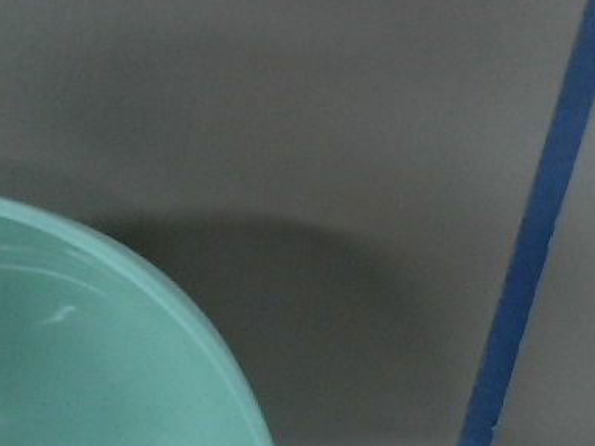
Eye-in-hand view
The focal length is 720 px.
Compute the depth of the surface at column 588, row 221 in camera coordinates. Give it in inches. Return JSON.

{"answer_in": 8.2}

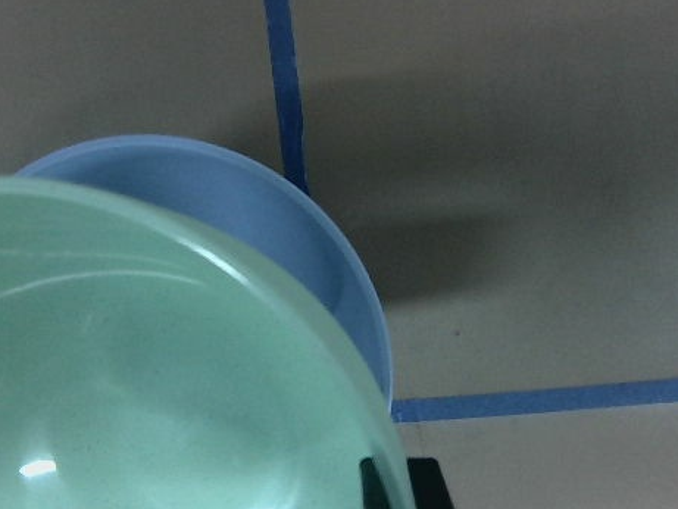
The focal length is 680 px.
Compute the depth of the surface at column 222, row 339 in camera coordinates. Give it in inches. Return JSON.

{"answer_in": 6.7}

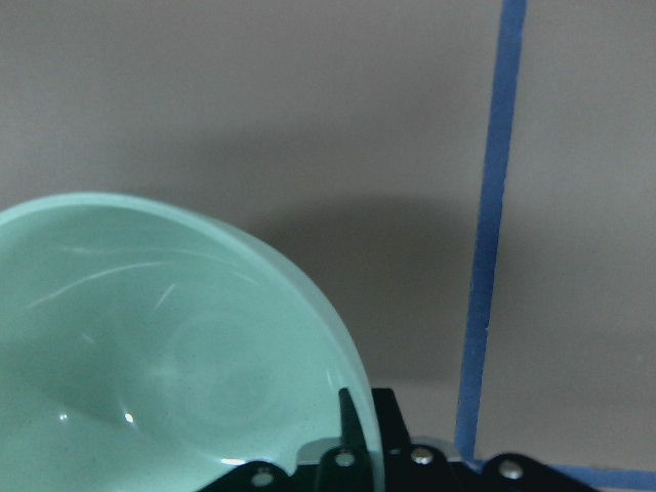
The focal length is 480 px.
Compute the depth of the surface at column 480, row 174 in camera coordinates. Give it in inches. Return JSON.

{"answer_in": 8.0}

